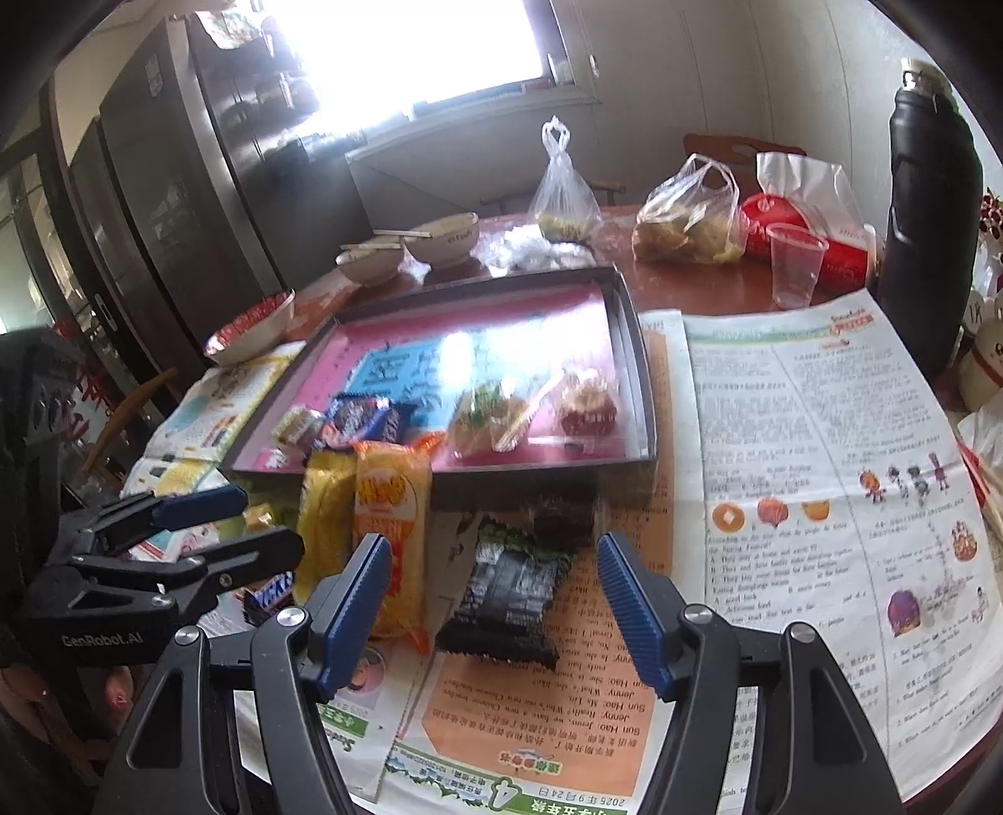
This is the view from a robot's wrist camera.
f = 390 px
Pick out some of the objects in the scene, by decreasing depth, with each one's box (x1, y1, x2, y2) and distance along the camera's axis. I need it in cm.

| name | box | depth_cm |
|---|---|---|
| white bowl | [335, 245, 404, 287] | 50.4 |
| white bowl | [404, 213, 480, 268] | 46.9 |
| clear plastic bag | [529, 117, 602, 243] | 45.9 |
| white bowl | [203, 291, 295, 367] | 43.5 |
| newspaper | [144, 342, 304, 463] | 39.6 |
| clear plastic bag | [632, 154, 748, 264] | 35.0 |
| pink shallow box | [221, 268, 657, 510] | 29.9 |
| blue snack packet | [313, 394, 417, 451] | 24.6 |
| clear plastic cup | [766, 224, 829, 309] | 24.4 |
| yellow snack packet | [293, 451, 357, 606] | 17.4 |
| black snack packet | [530, 491, 596, 554] | 16.8 |
| yellow snack packet | [354, 441, 432, 654] | 16.5 |
| black snack packet | [436, 518, 572, 670] | 15.1 |
| newspaper | [239, 312, 705, 815] | 12.0 |

